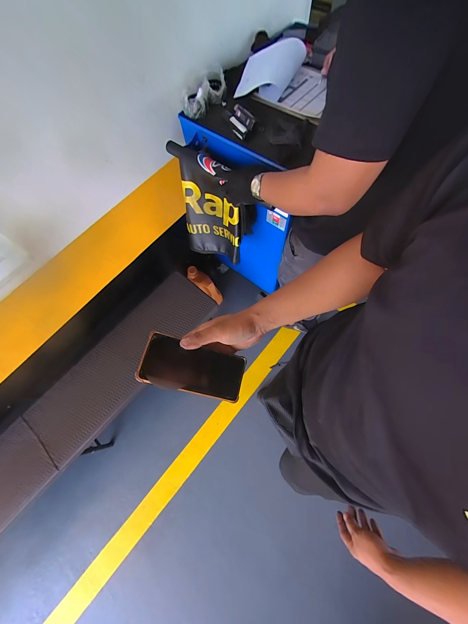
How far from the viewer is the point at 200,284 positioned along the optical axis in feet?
4.34

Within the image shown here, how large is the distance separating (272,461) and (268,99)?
5.060 feet

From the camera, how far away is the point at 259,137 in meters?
0.70

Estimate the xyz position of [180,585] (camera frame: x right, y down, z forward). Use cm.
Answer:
(-24.8, 126.9, 112.2)

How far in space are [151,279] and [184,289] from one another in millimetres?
421

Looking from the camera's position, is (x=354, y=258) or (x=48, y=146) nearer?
(x=354, y=258)

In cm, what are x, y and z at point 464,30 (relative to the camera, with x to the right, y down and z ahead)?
(25.5, -31.2, 26.8)

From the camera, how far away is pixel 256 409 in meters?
1.34

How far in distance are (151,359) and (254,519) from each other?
1.02 metres

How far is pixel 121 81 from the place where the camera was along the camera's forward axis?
0.71 metres

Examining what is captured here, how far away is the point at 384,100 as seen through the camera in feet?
1.14

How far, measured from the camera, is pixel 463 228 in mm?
178

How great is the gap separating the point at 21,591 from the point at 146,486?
2.077 ft

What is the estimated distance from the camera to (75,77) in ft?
2.24

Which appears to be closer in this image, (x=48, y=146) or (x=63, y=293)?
(x=48, y=146)

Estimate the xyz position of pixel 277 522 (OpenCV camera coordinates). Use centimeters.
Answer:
(21.5, 103.2, 118.9)

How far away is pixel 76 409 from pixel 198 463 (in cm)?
65.6

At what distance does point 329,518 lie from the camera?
114.9 cm

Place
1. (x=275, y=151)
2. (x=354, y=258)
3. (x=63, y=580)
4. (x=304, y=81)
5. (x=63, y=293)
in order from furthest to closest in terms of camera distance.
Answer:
(x=63, y=580)
(x=63, y=293)
(x=304, y=81)
(x=275, y=151)
(x=354, y=258)

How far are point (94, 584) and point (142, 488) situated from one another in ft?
1.25

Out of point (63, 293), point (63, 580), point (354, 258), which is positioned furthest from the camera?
point (63, 580)

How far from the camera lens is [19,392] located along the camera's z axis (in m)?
1.14

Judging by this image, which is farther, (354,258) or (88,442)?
(88,442)
